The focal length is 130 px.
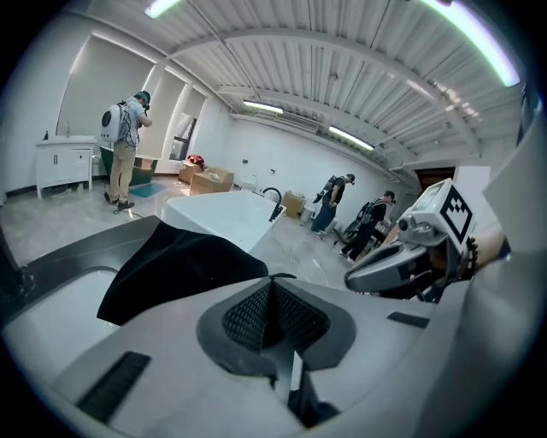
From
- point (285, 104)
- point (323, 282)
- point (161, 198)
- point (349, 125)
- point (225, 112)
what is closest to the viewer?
point (323, 282)

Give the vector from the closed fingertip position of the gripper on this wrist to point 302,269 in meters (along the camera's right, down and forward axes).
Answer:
(0.429, 0.691, 1.588)

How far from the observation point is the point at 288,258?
1815mm

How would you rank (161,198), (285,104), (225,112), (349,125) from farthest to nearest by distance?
(225,112), (285,104), (349,125), (161,198)

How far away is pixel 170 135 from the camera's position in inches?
100.47

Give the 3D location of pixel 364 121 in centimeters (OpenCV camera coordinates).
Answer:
(210.3, -215.7, 214.0)

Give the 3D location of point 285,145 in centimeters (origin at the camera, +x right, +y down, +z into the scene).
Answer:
(48.9, -246.1, 410.6)

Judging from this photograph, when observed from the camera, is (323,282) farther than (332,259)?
No

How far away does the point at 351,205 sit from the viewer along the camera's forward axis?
13.286ft

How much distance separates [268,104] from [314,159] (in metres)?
2.215

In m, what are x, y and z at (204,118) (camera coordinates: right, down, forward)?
(-2.095, -3.055, 3.181)

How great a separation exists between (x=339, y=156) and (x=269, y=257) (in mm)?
4049

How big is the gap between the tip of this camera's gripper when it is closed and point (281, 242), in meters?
2.126

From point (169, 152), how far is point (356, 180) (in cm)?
581.5

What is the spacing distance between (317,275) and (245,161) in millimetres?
4378

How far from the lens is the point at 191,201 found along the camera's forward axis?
37.17 inches

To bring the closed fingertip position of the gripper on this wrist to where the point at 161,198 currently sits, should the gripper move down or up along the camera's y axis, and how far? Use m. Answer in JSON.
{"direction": "up", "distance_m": 0.356}

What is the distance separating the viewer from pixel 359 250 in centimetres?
227.8

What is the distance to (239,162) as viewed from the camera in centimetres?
459.0

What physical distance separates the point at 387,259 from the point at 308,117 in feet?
14.223

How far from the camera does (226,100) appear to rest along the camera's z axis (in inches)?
125.55

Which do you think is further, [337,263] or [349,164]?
[349,164]

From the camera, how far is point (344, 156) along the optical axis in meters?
3.775

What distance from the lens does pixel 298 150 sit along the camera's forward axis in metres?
4.054

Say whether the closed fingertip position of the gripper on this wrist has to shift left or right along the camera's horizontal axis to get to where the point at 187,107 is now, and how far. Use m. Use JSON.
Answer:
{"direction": "left", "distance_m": 2.362}

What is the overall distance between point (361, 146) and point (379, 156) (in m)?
0.702

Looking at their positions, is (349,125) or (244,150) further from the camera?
(244,150)
